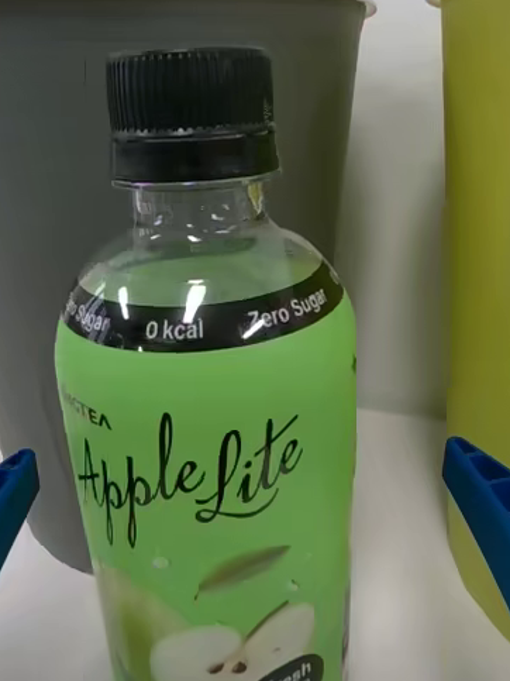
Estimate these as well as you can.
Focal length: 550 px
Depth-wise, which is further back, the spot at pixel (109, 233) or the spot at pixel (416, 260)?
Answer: The spot at pixel (416, 260) is further.
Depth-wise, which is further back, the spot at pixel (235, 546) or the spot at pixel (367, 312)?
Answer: The spot at pixel (367, 312) is further.
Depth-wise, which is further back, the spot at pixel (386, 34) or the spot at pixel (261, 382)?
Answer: The spot at pixel (386, 34) is further.
